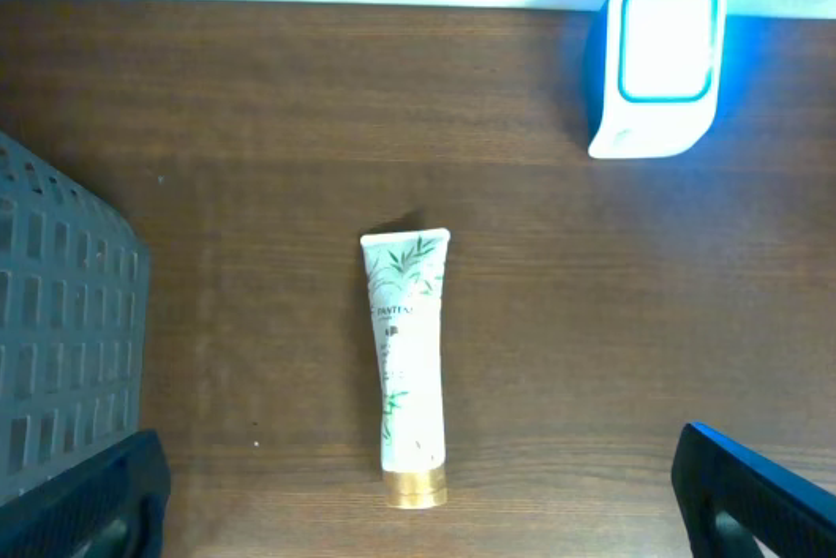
Query: How far must the jaws travel forward to reach the level of the tube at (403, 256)? Round it.
Result: Roughly 31 cm.
Query: Would the gripper have to move left or right to meet the tube?
Result: Left.
